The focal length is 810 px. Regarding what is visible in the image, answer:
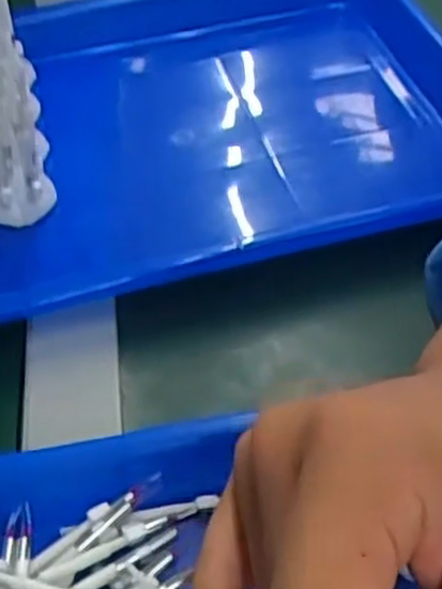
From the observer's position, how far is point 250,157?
44.6 cm

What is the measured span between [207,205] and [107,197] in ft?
0.174

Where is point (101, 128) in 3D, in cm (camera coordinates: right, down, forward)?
(-6.7, -9.3, 47.0)

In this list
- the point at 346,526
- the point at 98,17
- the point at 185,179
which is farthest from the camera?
the point at 98,17

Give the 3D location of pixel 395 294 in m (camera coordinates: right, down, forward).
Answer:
(0.084, 0.000, 0.384)

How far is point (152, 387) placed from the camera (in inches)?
13.65

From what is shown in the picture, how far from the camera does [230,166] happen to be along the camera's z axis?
44.5 centimetres

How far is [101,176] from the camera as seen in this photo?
1.458ft

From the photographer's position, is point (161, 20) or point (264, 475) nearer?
point (264, 475)

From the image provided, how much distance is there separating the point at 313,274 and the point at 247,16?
0.735ft

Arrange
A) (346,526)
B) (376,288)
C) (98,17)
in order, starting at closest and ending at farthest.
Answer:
1. (346,526)
2. (376,288)
3. (98,17)

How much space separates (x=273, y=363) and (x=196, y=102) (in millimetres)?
200

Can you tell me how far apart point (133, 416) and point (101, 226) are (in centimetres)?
12.4

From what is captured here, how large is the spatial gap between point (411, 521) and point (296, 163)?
30.0 centimetres

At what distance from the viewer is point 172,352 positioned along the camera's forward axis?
1.184 feet

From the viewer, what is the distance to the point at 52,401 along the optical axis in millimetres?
360

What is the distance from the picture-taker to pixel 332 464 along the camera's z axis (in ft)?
0.569

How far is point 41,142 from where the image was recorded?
0.444 m

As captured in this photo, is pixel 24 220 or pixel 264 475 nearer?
pixel 264 475

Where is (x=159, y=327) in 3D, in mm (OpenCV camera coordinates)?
(-27, 15, 370)

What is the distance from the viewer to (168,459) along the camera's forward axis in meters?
0.297

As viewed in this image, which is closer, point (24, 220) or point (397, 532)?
point (397, 532)

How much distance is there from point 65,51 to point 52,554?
1.099 ft
